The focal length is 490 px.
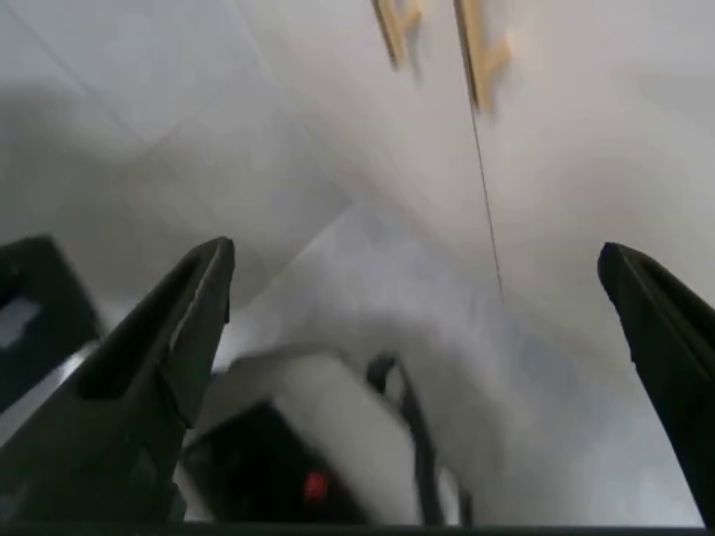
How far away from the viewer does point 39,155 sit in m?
0.641

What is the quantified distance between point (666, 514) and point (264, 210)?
0.771 m

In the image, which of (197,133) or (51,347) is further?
(197,133)

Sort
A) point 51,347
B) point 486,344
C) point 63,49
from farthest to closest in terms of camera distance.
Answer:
point 486,344
point 63,49
point 51,347

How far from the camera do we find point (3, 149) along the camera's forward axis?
615mm

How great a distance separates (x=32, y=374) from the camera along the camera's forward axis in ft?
1.312

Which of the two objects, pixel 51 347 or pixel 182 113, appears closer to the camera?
pixel 51 347

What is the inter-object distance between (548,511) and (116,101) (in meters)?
0.797

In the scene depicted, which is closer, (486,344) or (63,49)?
(63,49)

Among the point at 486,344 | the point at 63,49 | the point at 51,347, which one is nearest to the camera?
the point at 51,347

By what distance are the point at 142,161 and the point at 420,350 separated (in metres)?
0.525

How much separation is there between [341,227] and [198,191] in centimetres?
31.1

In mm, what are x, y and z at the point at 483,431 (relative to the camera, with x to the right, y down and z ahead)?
(195, 252, 749)

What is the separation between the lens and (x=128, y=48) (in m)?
0.607

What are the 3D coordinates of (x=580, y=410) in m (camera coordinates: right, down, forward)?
(0.328, 0.209, 0.703)

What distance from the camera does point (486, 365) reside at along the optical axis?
30.97 inches

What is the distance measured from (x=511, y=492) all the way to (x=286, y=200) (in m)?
0.613

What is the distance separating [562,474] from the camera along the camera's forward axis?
0.681 meters

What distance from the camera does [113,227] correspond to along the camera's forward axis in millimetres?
772

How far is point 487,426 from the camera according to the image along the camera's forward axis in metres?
0.750

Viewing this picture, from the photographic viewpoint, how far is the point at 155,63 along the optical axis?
63.5cm

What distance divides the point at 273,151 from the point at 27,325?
498 millimetres

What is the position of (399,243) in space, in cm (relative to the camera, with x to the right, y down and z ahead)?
(8.3, -4.8, 94.0)
